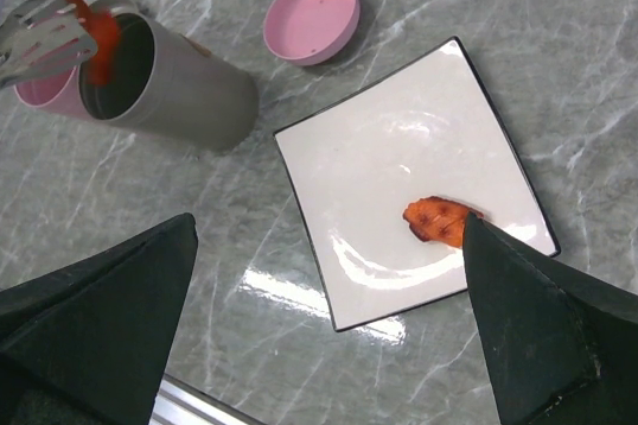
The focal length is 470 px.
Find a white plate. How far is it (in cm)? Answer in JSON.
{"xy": [420, 134], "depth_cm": 44.5}
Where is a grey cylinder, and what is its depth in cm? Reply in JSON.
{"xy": [170, 89], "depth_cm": 42.4}
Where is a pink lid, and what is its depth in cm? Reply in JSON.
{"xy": [312, 18], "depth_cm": 52.5}
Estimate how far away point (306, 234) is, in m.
0.494
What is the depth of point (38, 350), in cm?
7.4
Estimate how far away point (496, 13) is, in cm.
44.5
